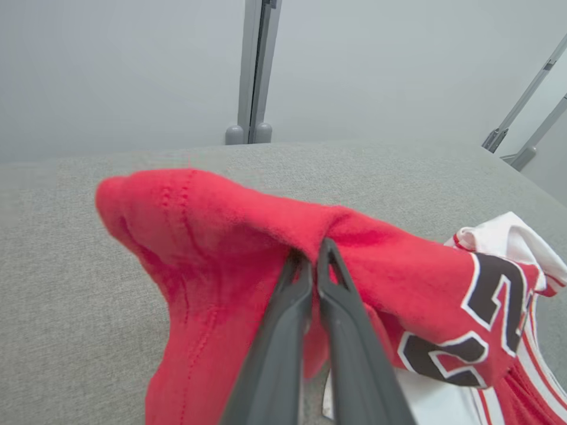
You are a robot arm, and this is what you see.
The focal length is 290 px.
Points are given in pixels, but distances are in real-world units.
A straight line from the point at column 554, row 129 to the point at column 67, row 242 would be 112.3 cm long.
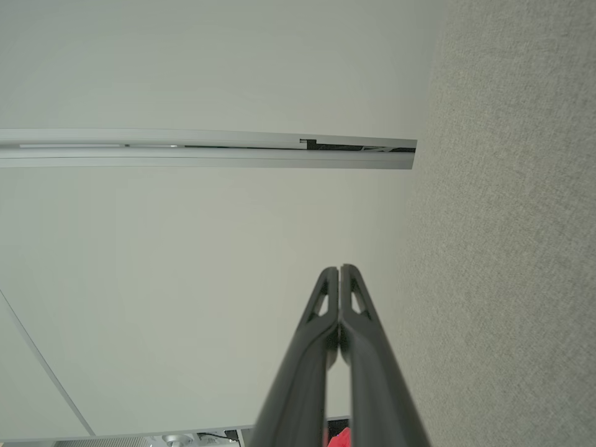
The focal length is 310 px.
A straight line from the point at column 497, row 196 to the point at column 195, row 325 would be 69.3 cm long.
